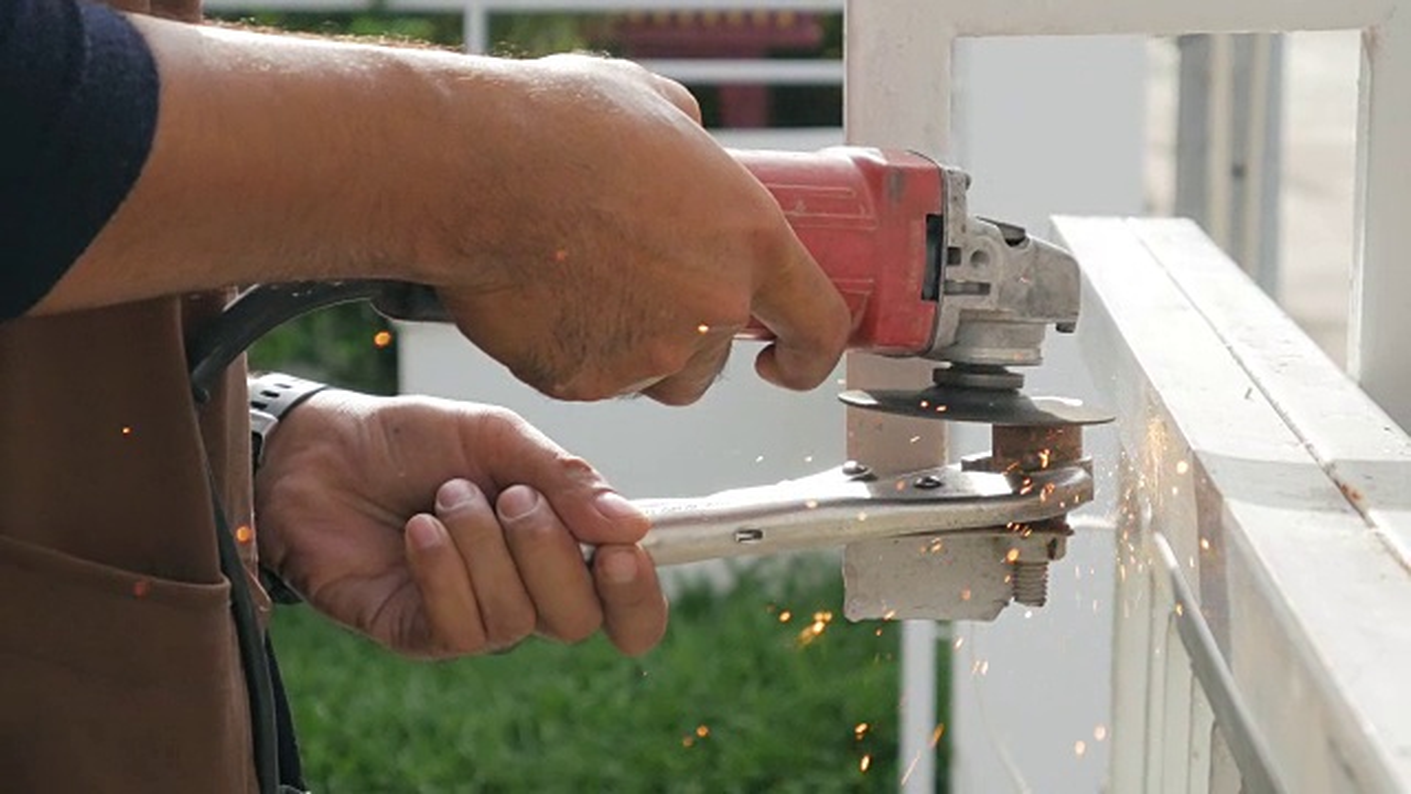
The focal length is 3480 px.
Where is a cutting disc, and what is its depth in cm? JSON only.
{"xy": [977, 406], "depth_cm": 130.4}
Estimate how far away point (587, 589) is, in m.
1.275
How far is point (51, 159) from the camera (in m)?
0.982
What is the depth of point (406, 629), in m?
1.317
